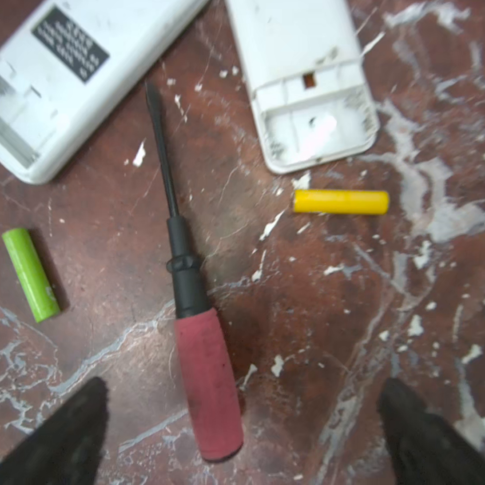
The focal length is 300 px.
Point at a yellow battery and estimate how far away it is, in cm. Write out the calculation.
Pixel: (312, 200)
Endpoints: (294, 200), (388, 203)
Size in the image = sqrt((388 - 294)^2 + (203 - 200)^2) = 94 px
Actual size: about 4.4 cm
Distance from the camera = focal length * actual size / size in the image = 300 * 4.4 / 94 = 14.0 cm
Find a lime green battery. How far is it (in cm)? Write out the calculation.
Pixel: (16, 237)
Endpoints: (13, 229), (49, 317)
Size in the image = sqrt((49 - 13)^2 + (317 - 229)^2) = 95 px
Actual size: about 4.3 cm
Distance from the camera = focal length * actual size / size in the image = 300 * 4.3 / 95 = 13.6 cm
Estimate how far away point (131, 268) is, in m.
0.149
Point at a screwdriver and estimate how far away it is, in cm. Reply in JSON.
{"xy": [199, 337], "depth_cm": 12.9}
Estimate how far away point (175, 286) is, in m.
0.138
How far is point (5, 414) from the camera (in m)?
0.145
